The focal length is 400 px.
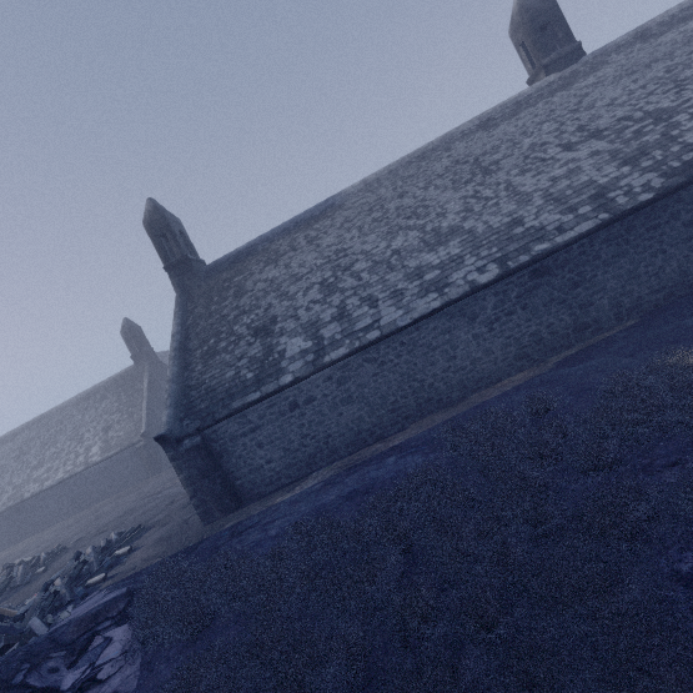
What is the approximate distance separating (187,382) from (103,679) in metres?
8.55

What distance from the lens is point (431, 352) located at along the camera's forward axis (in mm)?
12263

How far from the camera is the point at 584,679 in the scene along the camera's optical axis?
3319mm

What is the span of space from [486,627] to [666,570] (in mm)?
1912

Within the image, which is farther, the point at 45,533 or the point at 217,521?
the point at 45,533

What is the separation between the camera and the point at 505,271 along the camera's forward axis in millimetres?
11805

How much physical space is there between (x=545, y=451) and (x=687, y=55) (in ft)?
57.5

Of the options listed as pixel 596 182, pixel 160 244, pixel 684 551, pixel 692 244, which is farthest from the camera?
pixel 160 244

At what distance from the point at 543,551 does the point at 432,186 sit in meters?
14.1

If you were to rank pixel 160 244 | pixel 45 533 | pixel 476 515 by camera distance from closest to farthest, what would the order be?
pixel 476 515
pixel 160 244
pixel 45 533

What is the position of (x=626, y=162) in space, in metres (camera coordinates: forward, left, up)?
(12.67, -8.58, 5.68)

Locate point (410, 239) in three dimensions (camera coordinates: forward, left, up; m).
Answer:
(14.29, -2.23, 3.85)

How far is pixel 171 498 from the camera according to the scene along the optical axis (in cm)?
1891

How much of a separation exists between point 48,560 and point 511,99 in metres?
29.9

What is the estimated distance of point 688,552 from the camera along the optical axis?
14.4ft

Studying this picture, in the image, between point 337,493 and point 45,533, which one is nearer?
point 337,493

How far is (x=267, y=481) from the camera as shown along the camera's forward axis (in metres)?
12.8

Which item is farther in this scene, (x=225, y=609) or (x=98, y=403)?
(x=98, y=403)

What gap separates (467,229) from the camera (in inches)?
532

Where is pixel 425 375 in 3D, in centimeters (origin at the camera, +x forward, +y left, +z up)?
(1233, -236, -85)

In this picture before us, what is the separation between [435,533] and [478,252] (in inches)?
363

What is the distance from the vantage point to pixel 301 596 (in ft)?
21.2

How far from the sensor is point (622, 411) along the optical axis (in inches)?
255
